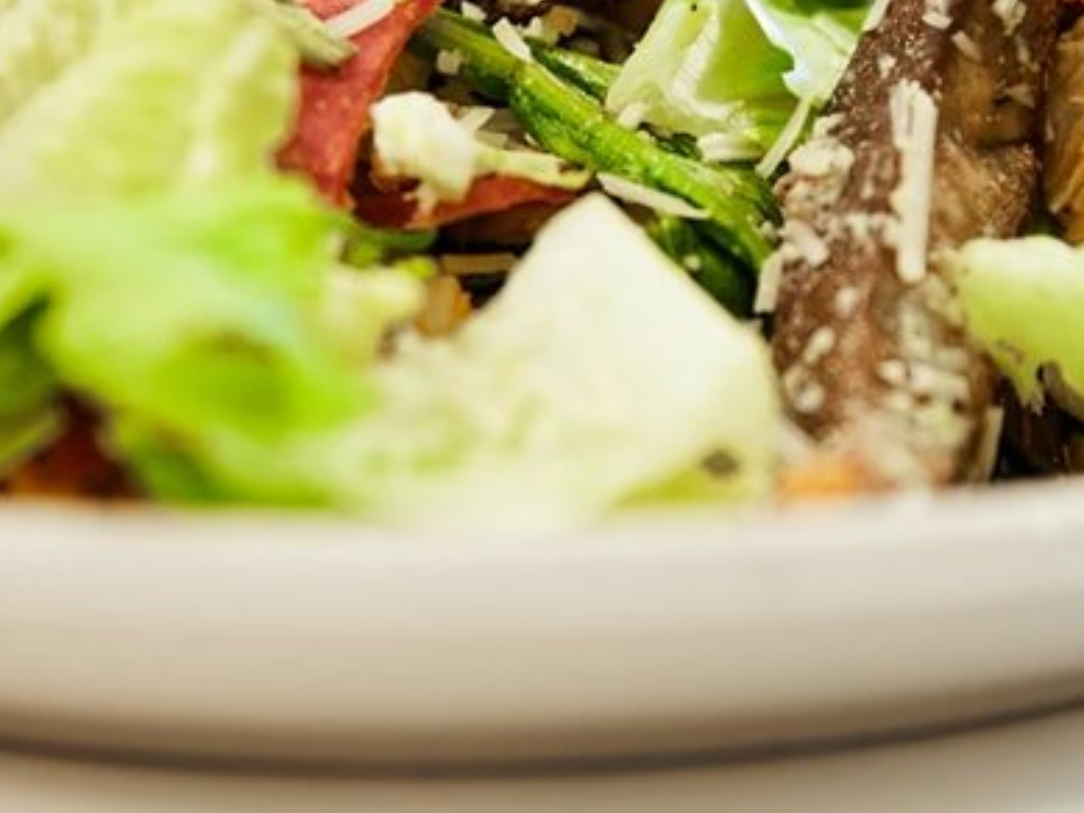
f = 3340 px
Q: How far is the grated cheese at (912, 176) from the sliced tomato at (327, 84)? [millimetres] Reply in plain English.
A: Estimated: 64 mm.
Q: How long is the grated cheese at (912, 176), as best you can tell? [millimetres] Reply in plain English.
A: About 21 mm.
Q: what is distance of the romaine lettuce at (107, 65) to the camera
[millimetres] Reply in plain English.
A: Maybe 337 mm.
